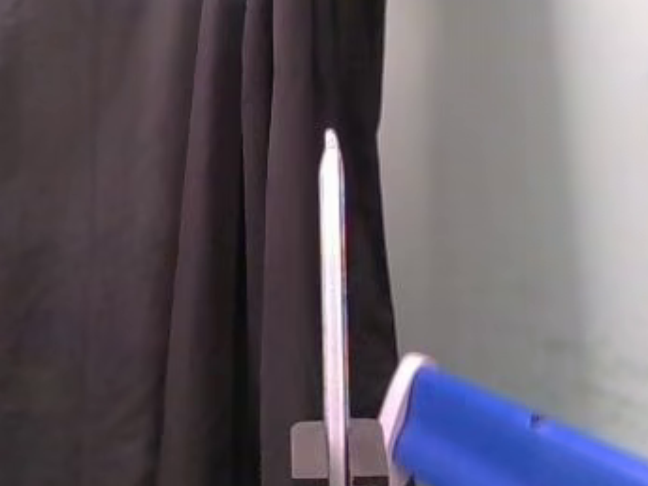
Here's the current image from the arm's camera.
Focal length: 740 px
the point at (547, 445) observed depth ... 40 centimeters
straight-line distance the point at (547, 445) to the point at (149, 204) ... 85 centimeters
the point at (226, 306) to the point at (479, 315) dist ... 38 centimeters
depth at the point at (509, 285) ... 106 centimeters
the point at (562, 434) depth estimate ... 40 centimeters
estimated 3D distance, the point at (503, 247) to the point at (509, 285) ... 5 centimeters
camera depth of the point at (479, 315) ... 114 centimeters
